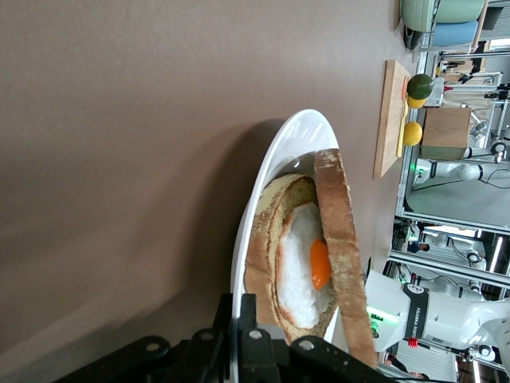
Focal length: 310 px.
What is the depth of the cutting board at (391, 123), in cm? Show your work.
Real size ~ 23.3 cm
Opposite edges: (386, 171), (398, 63)
Apparent size = sqrt((398 - 386)**2 + (171 - 63)**2) = 109 px
Depth = focal length * real size / apparent size = 310 * 23.3 / 109 = 66.3 cm
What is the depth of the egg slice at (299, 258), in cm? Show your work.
Real size ~ 7.0 cm
Opposite edges: (293, 210), (308, 327)
Apparent size = sqrt((308 - 293)**2 + (327 - 210)**2) = 118 px
Depth = focal length * real size / apparent size = 310 * 7.0 / 118 = 18.4 cm
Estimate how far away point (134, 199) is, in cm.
12.7
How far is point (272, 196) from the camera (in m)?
0.181
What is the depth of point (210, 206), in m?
0.174
